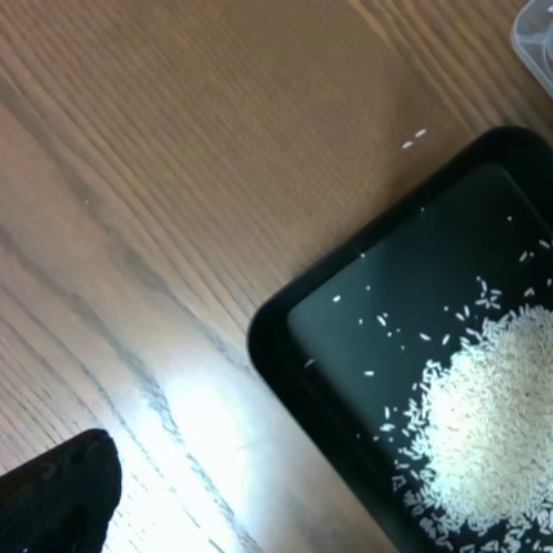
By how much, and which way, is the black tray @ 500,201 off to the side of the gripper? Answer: 8.6 centimeters right
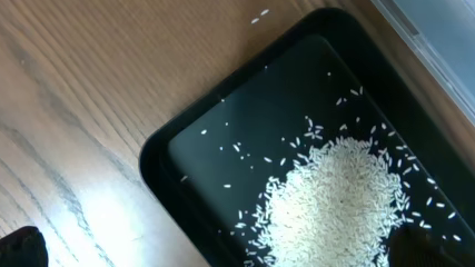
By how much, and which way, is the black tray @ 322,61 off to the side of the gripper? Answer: 8.6 centimeters right
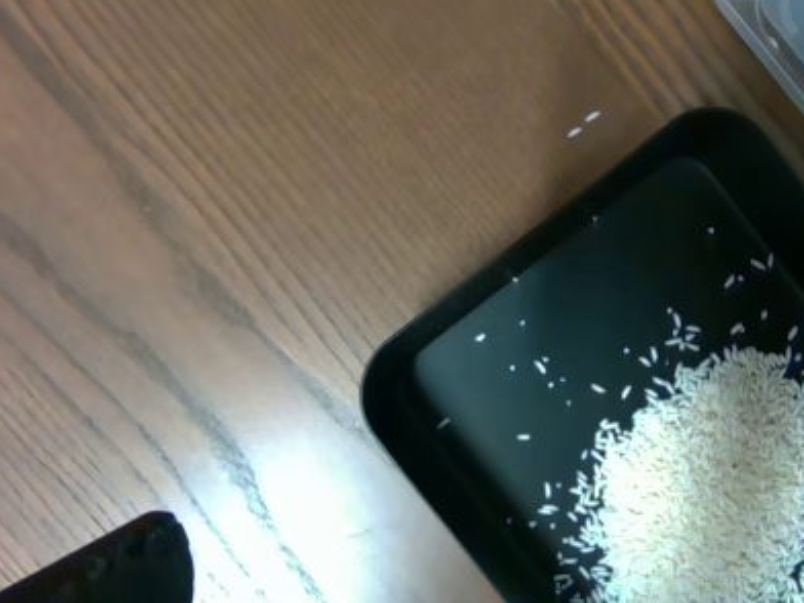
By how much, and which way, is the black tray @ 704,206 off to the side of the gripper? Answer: 8.8 centimeters right
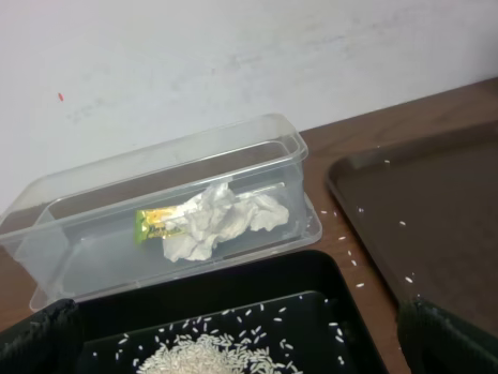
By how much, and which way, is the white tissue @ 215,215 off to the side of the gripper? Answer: 2.3 centimeters left
